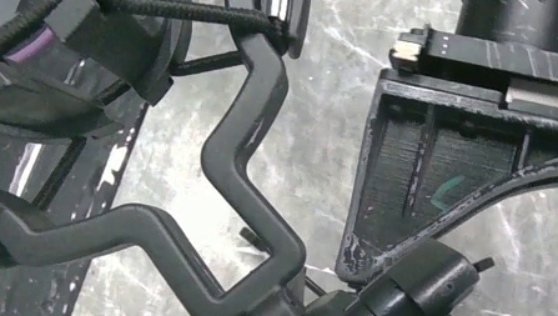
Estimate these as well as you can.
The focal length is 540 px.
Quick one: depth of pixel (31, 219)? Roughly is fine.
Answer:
About 13 centimetres from the camera.
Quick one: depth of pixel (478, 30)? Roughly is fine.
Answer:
About 21 centimetres from the camera.
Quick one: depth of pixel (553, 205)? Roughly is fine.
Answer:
About 40 centimetres from the camera.
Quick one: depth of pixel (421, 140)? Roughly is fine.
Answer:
About 21 centimetres from the camera.
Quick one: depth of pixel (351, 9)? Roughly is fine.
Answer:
About 47 centimetres from the camera.
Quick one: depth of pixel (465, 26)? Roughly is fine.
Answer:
About 22 centimetres from the camera.
